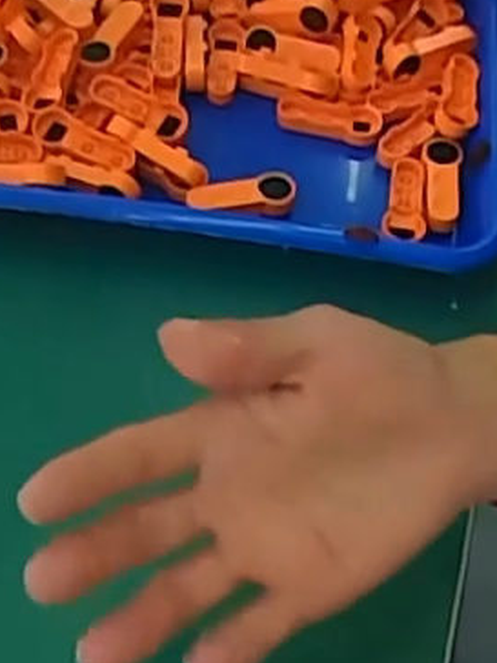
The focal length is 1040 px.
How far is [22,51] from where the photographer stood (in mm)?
499

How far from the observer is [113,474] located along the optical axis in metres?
0.289

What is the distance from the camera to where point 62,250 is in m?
0.447

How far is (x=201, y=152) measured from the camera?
1.626 ft

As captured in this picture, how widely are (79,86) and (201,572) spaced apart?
284 millimetres

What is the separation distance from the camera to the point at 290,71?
506 millimetres

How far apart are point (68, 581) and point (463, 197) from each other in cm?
28.1

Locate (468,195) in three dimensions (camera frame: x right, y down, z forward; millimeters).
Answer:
(100, -62, 477)

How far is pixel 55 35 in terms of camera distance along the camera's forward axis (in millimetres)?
502

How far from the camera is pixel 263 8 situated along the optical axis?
53.2 centimetres

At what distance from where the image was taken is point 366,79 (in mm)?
513

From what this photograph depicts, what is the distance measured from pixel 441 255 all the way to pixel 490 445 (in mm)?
137

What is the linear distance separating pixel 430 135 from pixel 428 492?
0.244 meters

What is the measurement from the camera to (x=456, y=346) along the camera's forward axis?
345 millimetres

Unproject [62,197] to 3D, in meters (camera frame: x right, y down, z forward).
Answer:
(-0.079, -0.057, 0.443)

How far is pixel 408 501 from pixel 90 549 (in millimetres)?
103

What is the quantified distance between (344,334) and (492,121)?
0.761 ft

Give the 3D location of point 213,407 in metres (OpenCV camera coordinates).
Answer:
(-0.010, 0.023, 0.312)
